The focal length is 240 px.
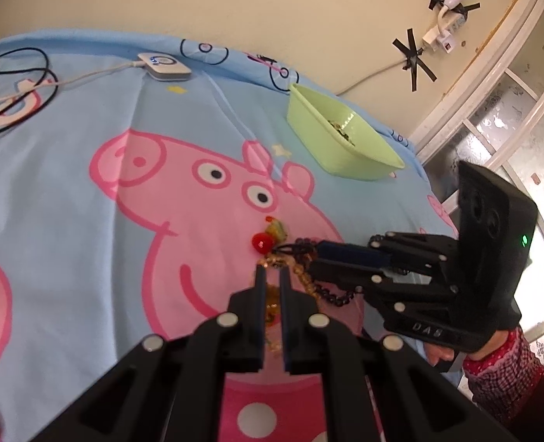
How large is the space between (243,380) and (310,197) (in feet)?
0.599

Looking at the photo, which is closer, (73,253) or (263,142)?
(73,253)

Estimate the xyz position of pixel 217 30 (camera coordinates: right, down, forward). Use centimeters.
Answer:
(-9.1, -32.2, 30.3)

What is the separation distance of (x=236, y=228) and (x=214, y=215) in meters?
0.019

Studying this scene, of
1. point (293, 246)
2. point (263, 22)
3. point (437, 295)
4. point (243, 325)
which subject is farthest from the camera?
point (263, 22)

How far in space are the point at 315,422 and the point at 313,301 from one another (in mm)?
100

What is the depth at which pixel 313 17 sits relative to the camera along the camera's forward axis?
0.320m

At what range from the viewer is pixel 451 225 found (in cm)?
48.5

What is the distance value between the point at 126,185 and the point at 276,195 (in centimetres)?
12.9

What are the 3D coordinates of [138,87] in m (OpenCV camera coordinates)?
(-0.159, -0.159, 0.220)

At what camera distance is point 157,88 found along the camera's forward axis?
237mm

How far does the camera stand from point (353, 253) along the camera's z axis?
170 mm

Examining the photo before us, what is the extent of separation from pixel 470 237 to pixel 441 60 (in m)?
0.652

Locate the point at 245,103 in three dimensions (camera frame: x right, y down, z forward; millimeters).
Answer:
(-38, -165, 309)

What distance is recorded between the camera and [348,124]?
1.340ft

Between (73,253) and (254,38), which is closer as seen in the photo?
(73,253)

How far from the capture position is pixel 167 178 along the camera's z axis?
0.557 feet

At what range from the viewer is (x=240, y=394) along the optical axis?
10.6cm

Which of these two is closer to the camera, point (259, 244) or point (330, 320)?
point (330, 320)

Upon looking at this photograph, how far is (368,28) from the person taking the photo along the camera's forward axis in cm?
35.1

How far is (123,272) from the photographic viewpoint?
0.377 feet

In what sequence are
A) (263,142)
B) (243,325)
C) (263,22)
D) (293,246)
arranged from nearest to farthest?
1. (243,325)
2. (293,246)
3. (263,142)
4. (263,22)

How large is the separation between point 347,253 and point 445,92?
77.5 cm
